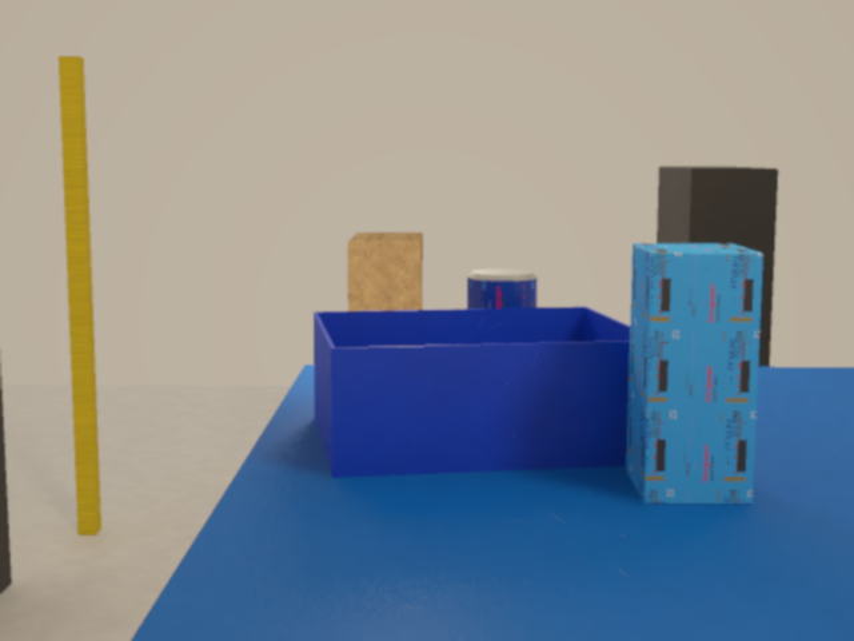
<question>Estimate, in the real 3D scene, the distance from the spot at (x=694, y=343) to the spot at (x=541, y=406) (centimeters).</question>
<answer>About 14.0 cm.</answer>
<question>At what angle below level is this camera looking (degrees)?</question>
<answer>About 8 degrees.</answer>
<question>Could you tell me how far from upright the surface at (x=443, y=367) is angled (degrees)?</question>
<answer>About 0 degrees.</answer>
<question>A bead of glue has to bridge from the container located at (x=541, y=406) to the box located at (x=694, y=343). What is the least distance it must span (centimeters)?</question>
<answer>About 1.6 cm.</answer>
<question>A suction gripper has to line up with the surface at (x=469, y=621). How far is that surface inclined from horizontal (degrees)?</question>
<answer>About 0 degrees.</answer>
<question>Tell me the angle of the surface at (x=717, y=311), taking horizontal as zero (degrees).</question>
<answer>About 90 degrees.</answer>
